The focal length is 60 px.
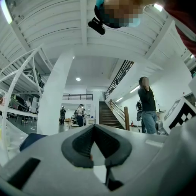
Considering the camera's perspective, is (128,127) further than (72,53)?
Yes

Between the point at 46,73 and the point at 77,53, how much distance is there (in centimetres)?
97.8

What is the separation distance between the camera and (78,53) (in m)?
1.283

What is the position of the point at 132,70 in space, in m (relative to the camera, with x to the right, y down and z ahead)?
(1.612, -1.267, 2.364)

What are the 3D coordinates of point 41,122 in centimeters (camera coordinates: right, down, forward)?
(-73.4, 33.1, 51.9)

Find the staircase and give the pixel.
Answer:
(110, 117)

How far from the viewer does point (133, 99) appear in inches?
162.11

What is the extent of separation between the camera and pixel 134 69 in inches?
87.54

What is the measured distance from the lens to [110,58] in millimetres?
4467

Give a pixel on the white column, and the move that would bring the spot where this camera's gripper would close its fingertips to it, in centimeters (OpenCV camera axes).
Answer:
[54, 92], offset (-64.5, -14.0, 62.3)

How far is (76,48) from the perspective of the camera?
1235 mm

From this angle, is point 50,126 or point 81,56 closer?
point 50,126

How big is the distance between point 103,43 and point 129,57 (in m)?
0.876

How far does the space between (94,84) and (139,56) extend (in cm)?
608.9

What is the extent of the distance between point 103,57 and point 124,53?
12.011 feet

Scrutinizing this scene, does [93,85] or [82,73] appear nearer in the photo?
[82,73]

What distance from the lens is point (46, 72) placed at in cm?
88.4

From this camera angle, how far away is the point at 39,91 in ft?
1.979

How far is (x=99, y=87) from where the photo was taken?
763.6cm
